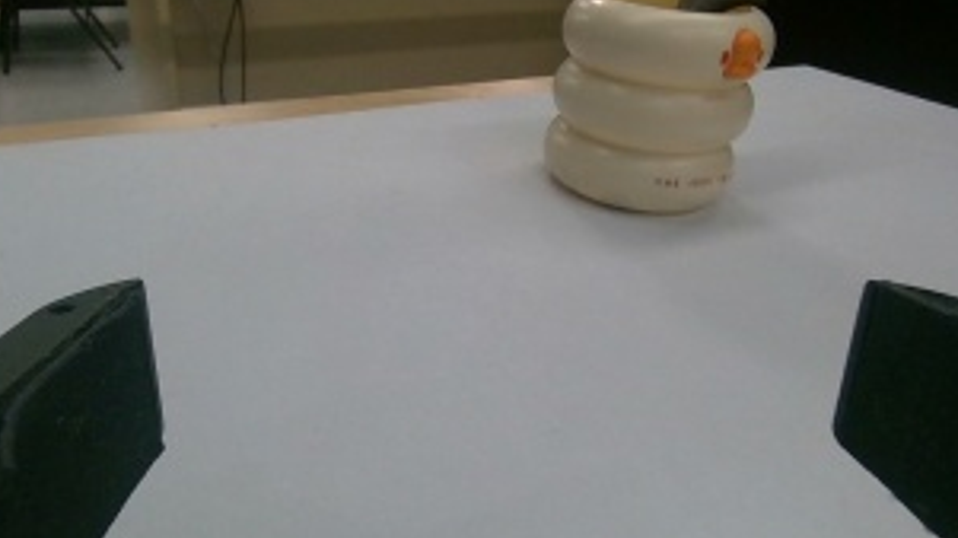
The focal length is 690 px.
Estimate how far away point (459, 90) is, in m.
0.597
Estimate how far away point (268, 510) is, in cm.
18.4
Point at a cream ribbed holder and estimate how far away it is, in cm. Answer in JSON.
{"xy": [654, 103], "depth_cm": 32.7}
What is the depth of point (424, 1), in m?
1.646
